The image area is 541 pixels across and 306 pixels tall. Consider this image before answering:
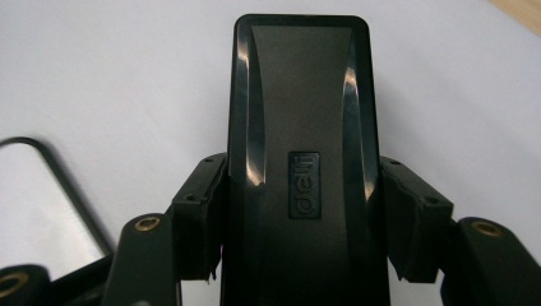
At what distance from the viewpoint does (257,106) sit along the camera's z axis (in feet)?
0.273

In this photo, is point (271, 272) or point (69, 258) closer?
point (271, 272)

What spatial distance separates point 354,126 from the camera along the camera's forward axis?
0.081 m

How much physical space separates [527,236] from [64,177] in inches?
8.76

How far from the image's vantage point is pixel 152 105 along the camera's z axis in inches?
5.92

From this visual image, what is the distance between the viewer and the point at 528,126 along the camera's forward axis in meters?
0.138

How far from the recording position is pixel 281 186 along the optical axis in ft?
0.253

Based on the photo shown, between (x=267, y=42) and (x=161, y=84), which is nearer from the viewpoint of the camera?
(x=267, y=42)

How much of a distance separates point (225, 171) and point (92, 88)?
0.393 feet

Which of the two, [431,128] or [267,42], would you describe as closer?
[267,42]

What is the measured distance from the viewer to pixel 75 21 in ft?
0.554

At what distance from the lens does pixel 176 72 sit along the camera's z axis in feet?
0.510

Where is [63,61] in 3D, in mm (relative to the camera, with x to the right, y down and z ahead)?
(-121, -54, 161)

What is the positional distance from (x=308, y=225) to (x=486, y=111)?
0.421ft

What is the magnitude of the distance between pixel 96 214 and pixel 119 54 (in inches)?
3.63

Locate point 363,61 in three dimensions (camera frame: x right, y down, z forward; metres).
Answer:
(0.029, -0.028, 0.085)

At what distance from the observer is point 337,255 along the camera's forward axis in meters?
0.072

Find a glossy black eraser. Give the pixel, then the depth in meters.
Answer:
(300, 158), 0.079 meters
